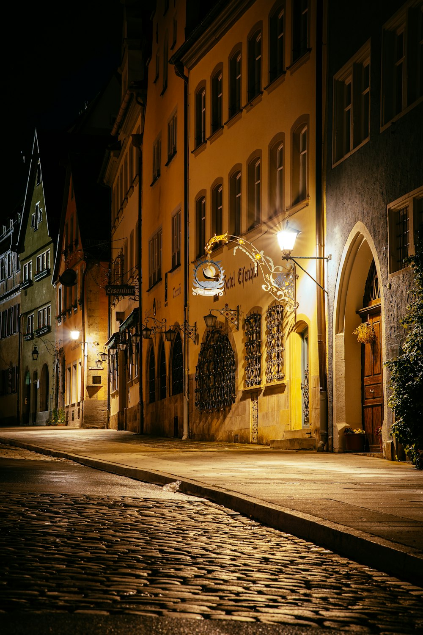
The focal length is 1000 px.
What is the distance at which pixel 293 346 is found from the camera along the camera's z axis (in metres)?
20.7

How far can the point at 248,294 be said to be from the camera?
2331cm

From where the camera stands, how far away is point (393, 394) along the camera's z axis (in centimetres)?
1432

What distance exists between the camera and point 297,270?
20.5 meters

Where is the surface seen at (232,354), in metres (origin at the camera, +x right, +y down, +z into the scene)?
(0.50, 0.92, 24.52)

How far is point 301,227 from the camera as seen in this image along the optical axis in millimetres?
20438

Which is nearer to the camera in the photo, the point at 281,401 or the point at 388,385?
the point at 388,385

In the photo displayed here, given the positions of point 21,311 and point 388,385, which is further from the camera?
point 21,311

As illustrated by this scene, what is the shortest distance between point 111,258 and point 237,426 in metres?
22.2

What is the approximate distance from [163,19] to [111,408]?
17509 mm

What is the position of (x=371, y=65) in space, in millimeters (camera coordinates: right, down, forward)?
(2799, -4397, 17422)

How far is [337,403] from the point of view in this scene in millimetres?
18594

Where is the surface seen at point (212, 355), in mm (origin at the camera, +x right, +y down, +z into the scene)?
(28, 998, 25984)

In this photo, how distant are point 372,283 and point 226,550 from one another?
1144 cm

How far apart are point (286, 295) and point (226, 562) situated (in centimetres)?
1400

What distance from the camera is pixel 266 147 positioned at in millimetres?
22750

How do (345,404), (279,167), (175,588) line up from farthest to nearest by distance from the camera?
(279,167)
(345,404)
(175,588)

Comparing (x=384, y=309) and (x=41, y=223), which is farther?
(x=41, y=223)

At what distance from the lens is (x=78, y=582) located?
6.00 metres

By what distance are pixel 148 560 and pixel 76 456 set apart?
11.7 metres

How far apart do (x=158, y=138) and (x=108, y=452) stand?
52.1 feet

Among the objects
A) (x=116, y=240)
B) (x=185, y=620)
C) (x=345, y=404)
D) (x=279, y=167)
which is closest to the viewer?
(x=185, y=620)

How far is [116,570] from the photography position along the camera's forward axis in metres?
6.48
